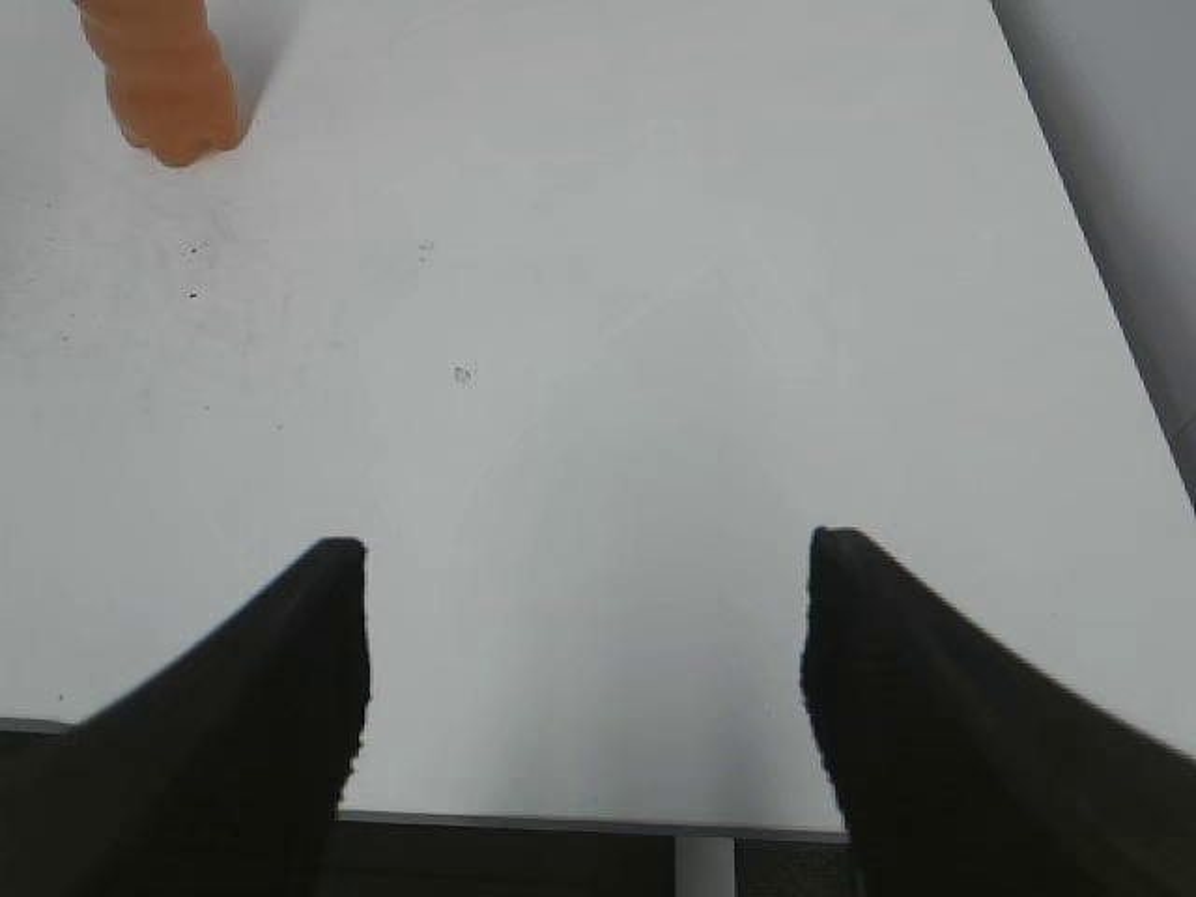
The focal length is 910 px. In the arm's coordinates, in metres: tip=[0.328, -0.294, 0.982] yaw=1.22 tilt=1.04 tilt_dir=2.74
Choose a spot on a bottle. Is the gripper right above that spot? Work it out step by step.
Bottle: pixel (172, 98)
Where the gripper would land: (528, 884)
Gap right in the picture: about -0.184 m
Gap up in the picture: about 0.347 m
Picture right, in the arm's axes = (cos(yaw), sin(yaw)) = (cos(1.22), sin(1.22)) = (0.344, 0.939)
Picture up, in the arm's axes = (-sin(yaw), cos(yaw)) = (-0.939, 0.344)
Move = gap right * picture right + gap up * picture up = -0.184 * (0.344, 0.939) + 0.347 * (-0.939, 0.344) = (-0.389, -0.053) m
Target = tip + move = (0.328, -0.294) + (-0.389, -0.053) = (-0.061, -0.347) m
Distance to move = sqrt((-0.389)^2 + (-0.053)^2) = 0.393 m
Lined up (within 0.02 m)? 0.393 >= 0.02, so no
